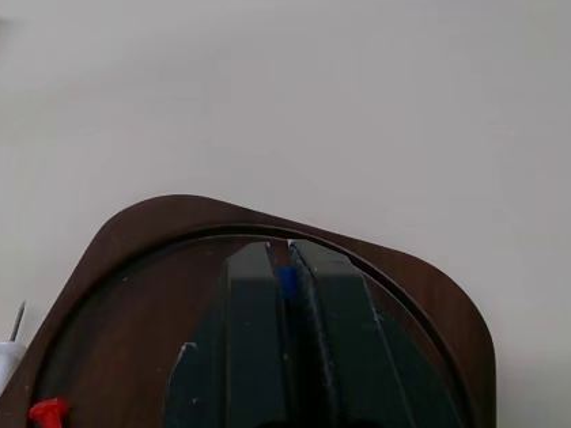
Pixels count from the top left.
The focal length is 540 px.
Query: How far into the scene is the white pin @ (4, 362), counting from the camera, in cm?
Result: 11.4 cm
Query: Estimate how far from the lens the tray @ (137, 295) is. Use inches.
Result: 5.0 in
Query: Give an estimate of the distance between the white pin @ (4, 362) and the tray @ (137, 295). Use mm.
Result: 33 mm
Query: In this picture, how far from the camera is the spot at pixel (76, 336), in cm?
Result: 12.0 cm
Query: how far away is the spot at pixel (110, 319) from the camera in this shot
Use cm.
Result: 12.3 cm
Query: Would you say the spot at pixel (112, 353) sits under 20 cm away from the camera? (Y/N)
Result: Y
